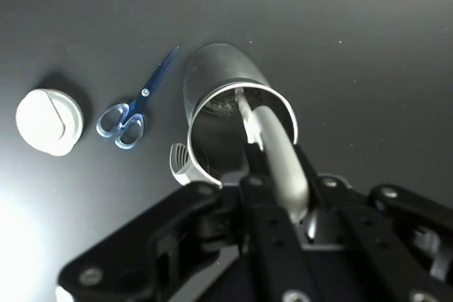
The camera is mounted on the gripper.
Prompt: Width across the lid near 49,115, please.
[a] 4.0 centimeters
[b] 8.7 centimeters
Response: b

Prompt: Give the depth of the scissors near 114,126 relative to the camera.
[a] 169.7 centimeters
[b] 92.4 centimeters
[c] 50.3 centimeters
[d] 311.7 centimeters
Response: c

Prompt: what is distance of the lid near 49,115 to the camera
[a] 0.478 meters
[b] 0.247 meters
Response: a

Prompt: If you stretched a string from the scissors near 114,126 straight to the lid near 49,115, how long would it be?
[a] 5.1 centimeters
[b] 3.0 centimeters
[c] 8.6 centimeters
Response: c

